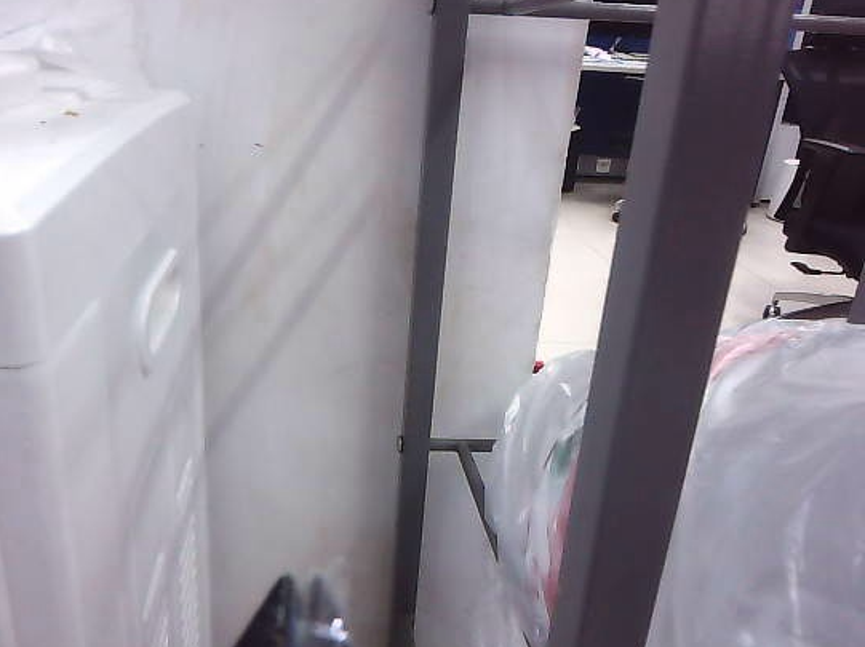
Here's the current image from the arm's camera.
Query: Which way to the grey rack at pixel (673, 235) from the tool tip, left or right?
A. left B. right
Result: B.
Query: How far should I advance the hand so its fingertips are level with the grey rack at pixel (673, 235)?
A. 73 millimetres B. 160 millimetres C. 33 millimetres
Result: A.
